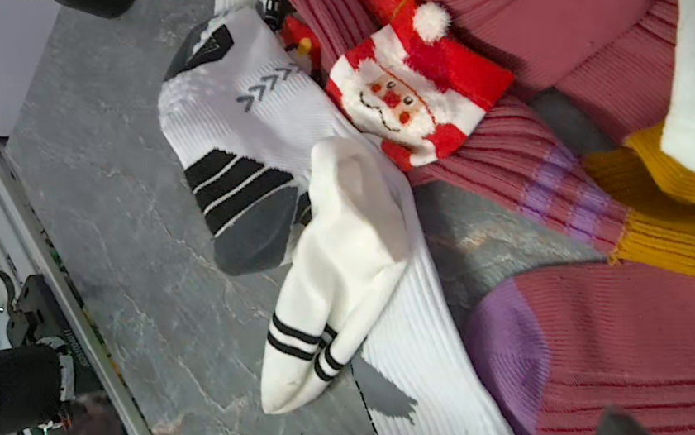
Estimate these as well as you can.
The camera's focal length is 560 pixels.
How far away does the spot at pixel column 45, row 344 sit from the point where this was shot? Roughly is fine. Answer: Roughly 51 cm
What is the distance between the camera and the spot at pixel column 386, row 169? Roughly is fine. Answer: Roughly 29 cm
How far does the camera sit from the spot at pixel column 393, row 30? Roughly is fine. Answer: Roughly 29 cm
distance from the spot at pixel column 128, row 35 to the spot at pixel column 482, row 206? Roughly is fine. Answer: Roughly 37 cm
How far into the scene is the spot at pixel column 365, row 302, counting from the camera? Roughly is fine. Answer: Roughly 30 cm
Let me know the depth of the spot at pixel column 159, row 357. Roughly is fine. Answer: Roughly 45 cm
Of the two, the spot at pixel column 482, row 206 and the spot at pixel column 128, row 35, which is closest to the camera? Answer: The spot at pixel column 482, row 206
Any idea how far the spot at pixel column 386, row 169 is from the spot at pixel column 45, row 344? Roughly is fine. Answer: Roughly 38 cm
